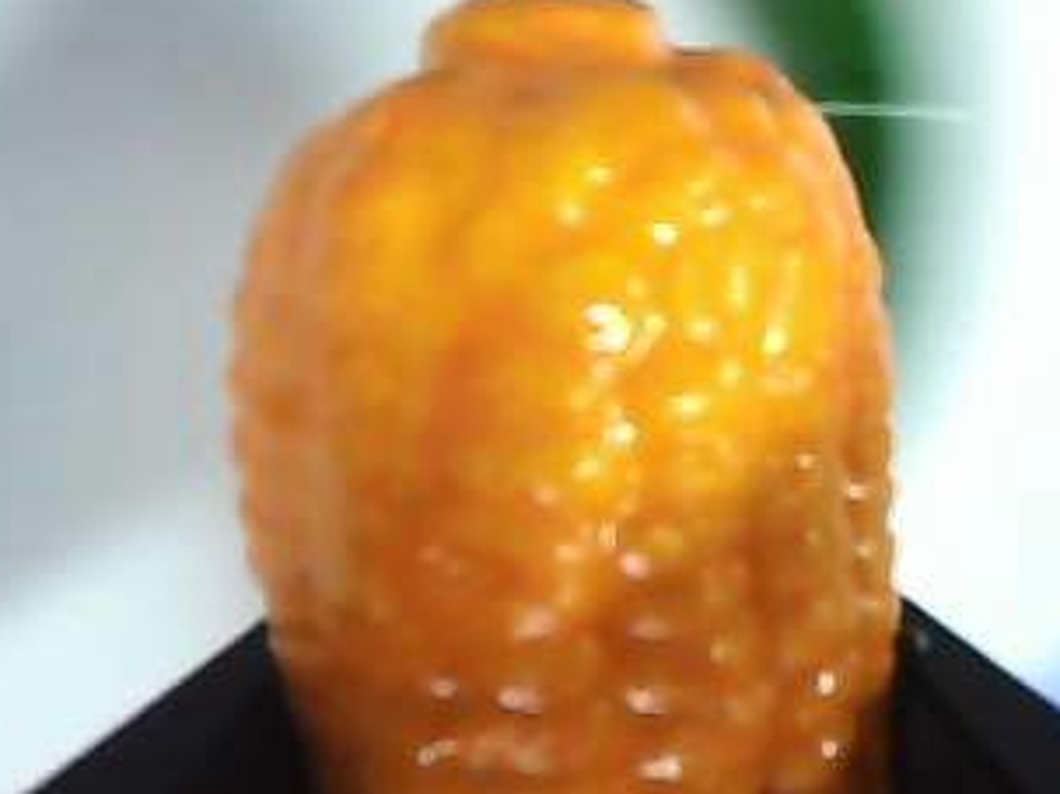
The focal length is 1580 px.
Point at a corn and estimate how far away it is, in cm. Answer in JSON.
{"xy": [557, 376], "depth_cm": 9.5}
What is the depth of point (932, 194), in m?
0.226
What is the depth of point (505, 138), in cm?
9.7
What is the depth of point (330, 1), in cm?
19.4
